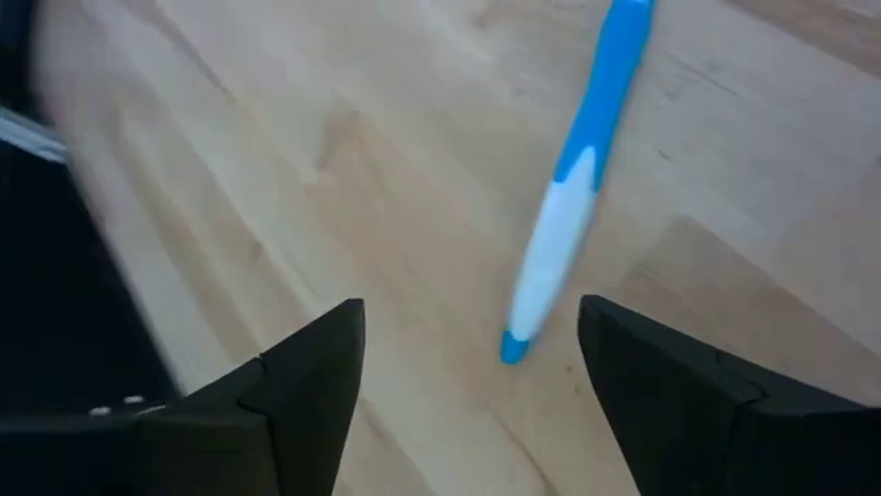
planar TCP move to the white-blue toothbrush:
Right 1.1 inches, up 1.0 inches.
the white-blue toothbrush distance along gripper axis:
1.0 inches.
